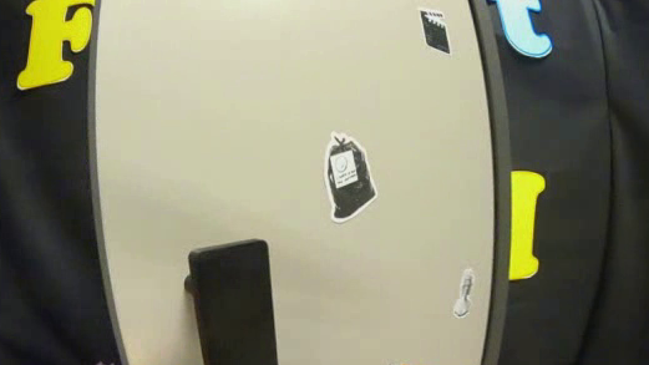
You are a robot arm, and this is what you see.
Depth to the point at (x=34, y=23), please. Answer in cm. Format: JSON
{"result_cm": 75.0}
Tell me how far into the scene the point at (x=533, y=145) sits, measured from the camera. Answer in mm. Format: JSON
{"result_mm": 926}
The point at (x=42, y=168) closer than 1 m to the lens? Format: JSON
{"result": true}
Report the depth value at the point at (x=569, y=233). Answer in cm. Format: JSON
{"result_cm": 94.9}
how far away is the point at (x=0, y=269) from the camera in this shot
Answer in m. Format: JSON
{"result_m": 0.745}
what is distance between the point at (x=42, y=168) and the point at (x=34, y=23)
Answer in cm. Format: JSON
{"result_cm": 43.2}
